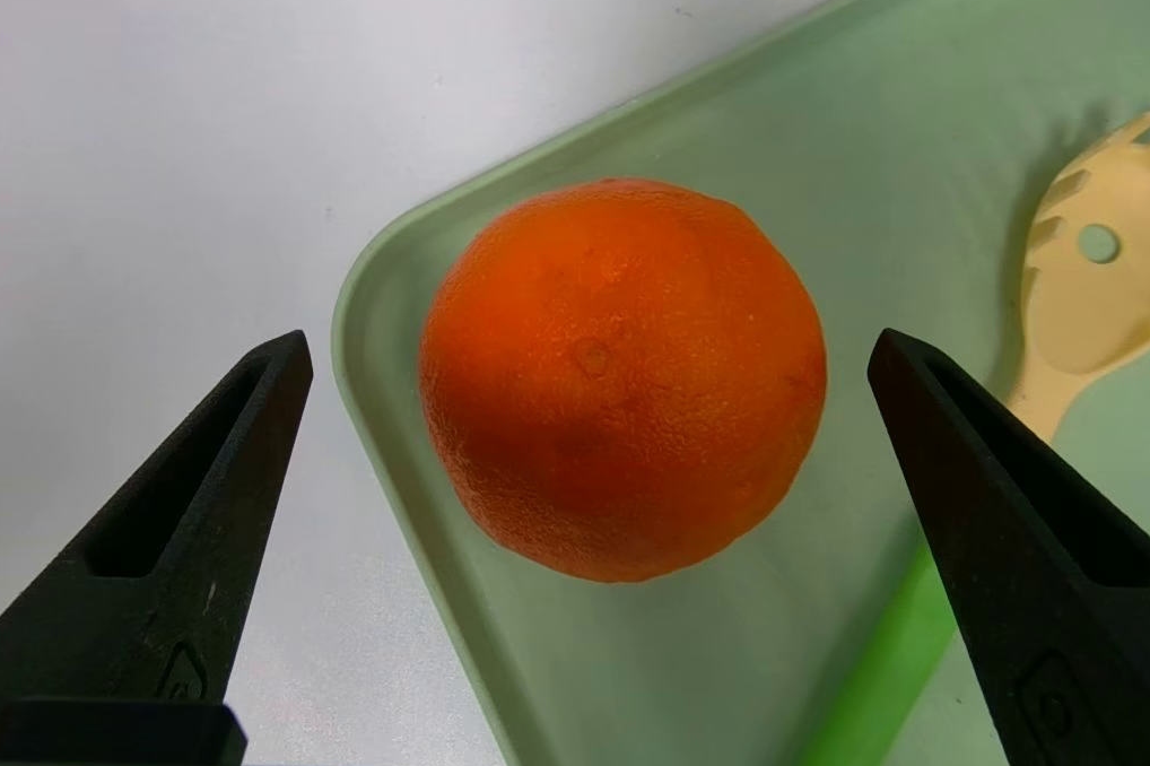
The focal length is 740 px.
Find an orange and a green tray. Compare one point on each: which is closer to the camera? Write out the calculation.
Orange: pixel (621, 348), depth ≈ 10.6 cm
Green tray: pixel (887, 128), depth ≈ 17.9 cm
Depths: 10.6 < 17.9
Answer: orange
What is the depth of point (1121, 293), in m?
0.163
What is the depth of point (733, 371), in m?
0.108
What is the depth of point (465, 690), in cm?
17.8
